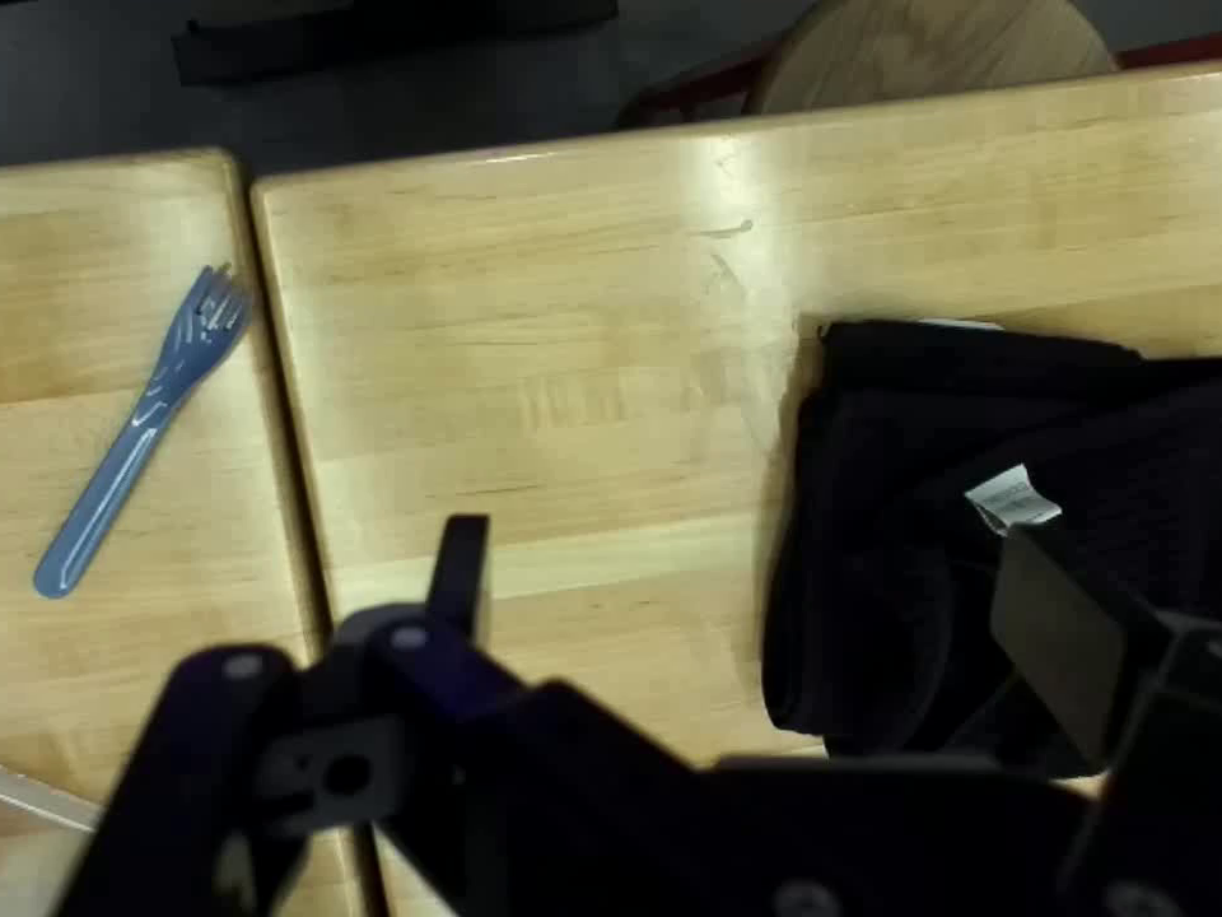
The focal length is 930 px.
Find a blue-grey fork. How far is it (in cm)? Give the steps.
Position in the image: (213, 313)
Opposite edges: (41, 592), (234, 283)
Apparent size = sqrt((234 - 41)**2 + (592 - 283)**2) = 364 px
Actual size ~ 16.6 cm
Distance from the camera = focal length * actual size / apparent size = 930 * 16.6 / 364 = 42.4 cm
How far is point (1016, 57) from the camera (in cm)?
70.7
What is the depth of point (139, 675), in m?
0.437
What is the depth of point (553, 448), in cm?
43.4
